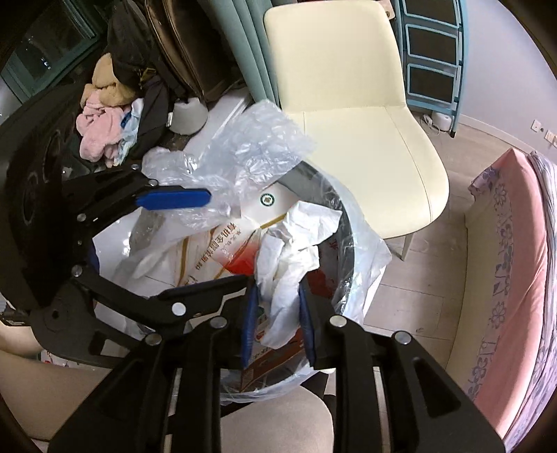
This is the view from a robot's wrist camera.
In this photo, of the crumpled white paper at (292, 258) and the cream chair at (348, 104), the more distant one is the cream chair.
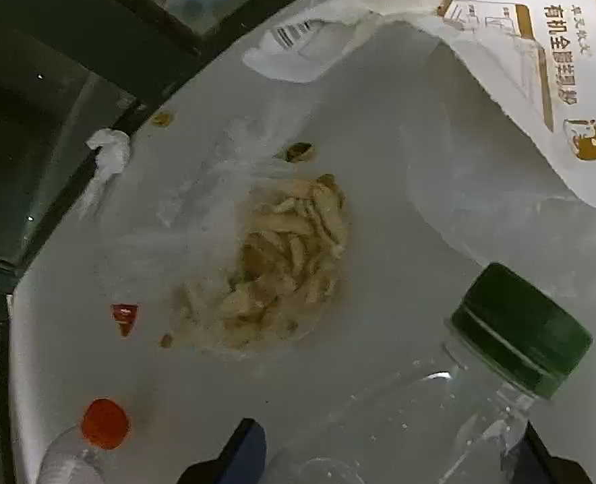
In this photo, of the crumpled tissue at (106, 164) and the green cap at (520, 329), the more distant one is the crumpled tissue.
